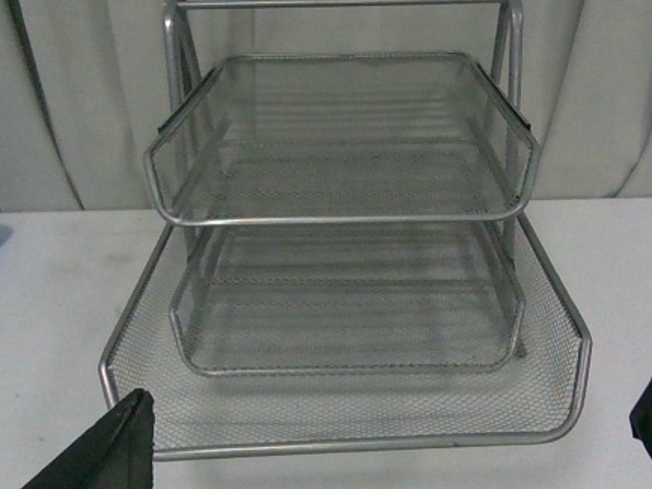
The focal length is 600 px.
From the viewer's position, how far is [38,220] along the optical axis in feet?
2.40

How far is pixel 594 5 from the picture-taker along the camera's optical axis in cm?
60.5

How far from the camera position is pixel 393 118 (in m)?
0.68

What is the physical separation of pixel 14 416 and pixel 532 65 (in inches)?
23.34

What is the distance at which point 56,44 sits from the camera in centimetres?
62.1

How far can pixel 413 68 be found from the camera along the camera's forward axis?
648 millimetres

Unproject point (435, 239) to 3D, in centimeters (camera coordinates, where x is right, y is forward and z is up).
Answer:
(12.1, 65.9, 0.5)

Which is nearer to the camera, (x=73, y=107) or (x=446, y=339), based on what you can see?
(x=446, y=339)

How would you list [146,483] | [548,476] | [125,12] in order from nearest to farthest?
1. [146,483]
2. [548,476]
3. [125,12]

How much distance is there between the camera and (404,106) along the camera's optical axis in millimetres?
671

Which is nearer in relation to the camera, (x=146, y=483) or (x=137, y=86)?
(x=146, y=483)

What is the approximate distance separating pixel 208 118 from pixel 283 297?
186mm

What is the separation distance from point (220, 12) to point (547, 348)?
1.530 feet

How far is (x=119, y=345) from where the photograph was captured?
12.80 inches

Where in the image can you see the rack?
(339, 212)

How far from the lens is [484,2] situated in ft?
1.93

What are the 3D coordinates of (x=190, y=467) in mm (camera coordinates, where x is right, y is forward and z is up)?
(-93, 407, -153)

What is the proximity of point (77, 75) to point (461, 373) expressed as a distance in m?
0.50
